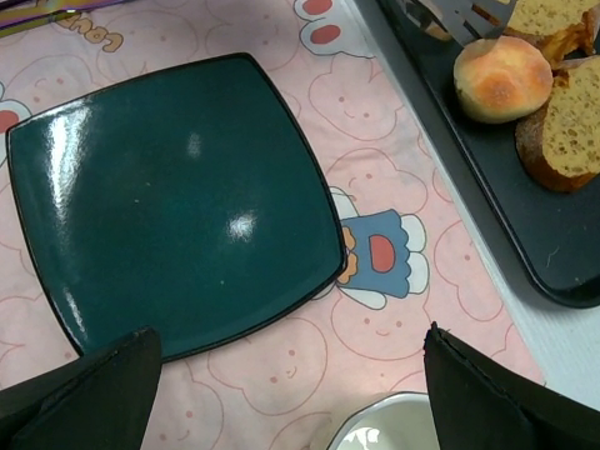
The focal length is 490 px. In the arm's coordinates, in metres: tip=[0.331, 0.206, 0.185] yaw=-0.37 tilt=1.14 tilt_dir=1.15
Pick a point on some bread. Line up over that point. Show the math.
Bread: at (596, 109)
Going straight down, the gripper lands at: (274, 375)
Gap right in the picture ≈ 0.224 m
Gap up in the picture ≈ 0.190 m
Picture right, in the arm's axes = (cos(yaw), sin(yaw)) = (cos(-0.37), sin(-0.37)) = (0.932, -0.362)
Picture up, in the arm's axes = (-sin(yaw), cos(yaw)) = (0.362, 0.932)
Move = gap right × picture right + gap up × picture up = 0.224 × (0.932, -0.362) + 0.190 × (0.362, 0.932) = (0.278, 0.096) m
Goal = tip + move = (0.331, 0.206) + (0.278, 0.096) = (0.609, 0.302) m
Distance to move = √(0.278² + 0.096²) = 0.294 m
Lined up before the move (within 0.02 m)? 0.294 ≥ 0.02, so no
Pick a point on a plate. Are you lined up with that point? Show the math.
Plate: at (175, 203)
Going straight down, the gripper lands at: (274, 375)
Gap right in the picture ≈ -0.067 m
Gap up in the picture ≈ 0.107 m
Picture right, in the arm's axes = (cos(yaw), sin(yaw)) = (cos(-0.37), sin(-0.37)) = (0.932, -0.362)
Picture up, in the arm's axes = (-sin(yaw), cos(yaw)) = (0.362, 0.932)
Move = gap right × picture right + gap up × picture up = -0.067 × (0.932, -0.362) + 0.107 × (0.362, 0.932) = (-0.024, 0.124) m
Goal = tip + move = (0.331, 0.206) + (-0.024, 0.124) = (0.307, 0.330) m
Distance to move = √((-0.024)² + 0.124²) = 0.126 m
Lined up (within 0.02 m)? 0.126 ≥ 0.02, so no
